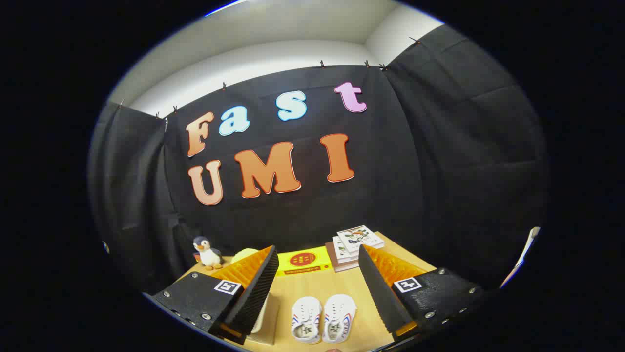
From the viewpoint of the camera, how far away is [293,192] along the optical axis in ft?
2.73

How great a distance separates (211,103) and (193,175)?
1.943ft

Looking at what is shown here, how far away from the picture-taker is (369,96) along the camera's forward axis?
871 mm

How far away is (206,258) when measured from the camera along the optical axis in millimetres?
520

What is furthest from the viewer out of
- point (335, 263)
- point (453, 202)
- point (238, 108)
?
point (238, 108)

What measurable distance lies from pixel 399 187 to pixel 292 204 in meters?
0.62

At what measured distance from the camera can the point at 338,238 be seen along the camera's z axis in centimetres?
68.3

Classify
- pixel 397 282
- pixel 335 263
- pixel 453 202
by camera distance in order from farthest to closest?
1. pixel 453 202
2. pixel 335 263
3. pixel 397 282

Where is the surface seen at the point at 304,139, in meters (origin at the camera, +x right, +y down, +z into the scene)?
(-0.069, -0.266, 0.840)

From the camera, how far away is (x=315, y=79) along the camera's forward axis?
2.816ft

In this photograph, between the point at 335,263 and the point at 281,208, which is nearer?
the point at 335,263

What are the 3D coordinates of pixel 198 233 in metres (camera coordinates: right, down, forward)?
(-0.791, 0.394, 0.798)

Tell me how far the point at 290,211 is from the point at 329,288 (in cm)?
50.9

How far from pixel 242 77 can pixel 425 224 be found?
177.5 centimetres

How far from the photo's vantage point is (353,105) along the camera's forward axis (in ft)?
2.83

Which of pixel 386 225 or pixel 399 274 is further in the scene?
pixel 386 225

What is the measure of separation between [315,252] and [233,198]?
55.7 centimetres

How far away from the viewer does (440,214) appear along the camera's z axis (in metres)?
0.75

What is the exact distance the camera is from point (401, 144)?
83.4cm

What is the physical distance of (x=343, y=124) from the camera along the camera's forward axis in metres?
0.86

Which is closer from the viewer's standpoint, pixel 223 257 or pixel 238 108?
pixel 223 257

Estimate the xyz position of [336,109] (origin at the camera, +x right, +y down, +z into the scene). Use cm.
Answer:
(11.3, -49.7, 85.6)

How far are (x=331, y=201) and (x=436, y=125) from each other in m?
0.81
